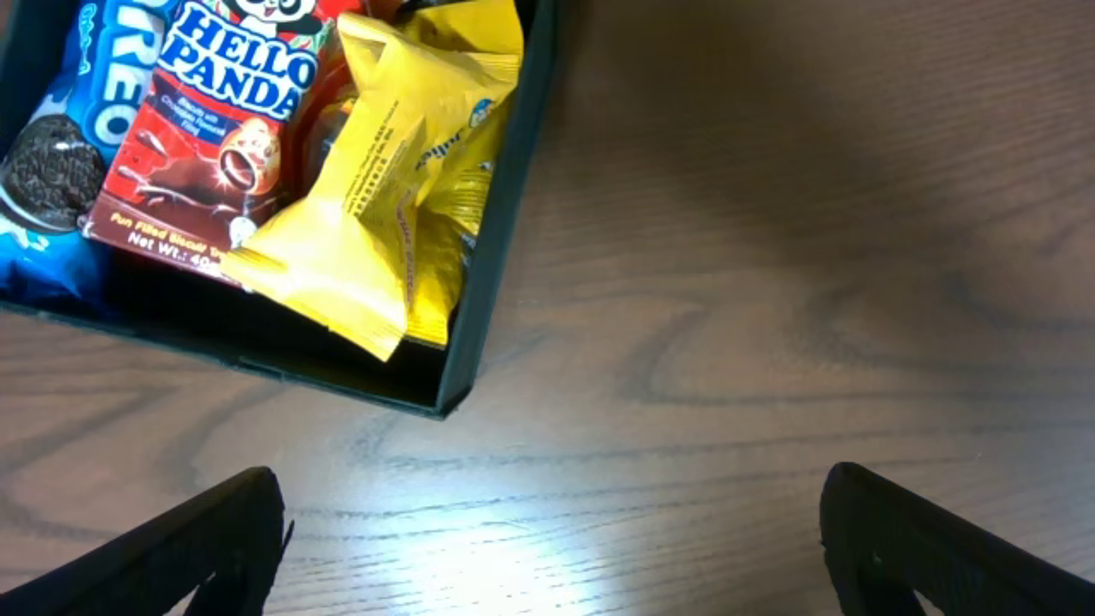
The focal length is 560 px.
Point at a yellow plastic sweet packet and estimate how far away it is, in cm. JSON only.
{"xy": [325, 259], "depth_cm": 18.7}
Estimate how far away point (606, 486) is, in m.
0.282
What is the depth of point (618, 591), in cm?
28.0
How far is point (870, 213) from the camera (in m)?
0.286
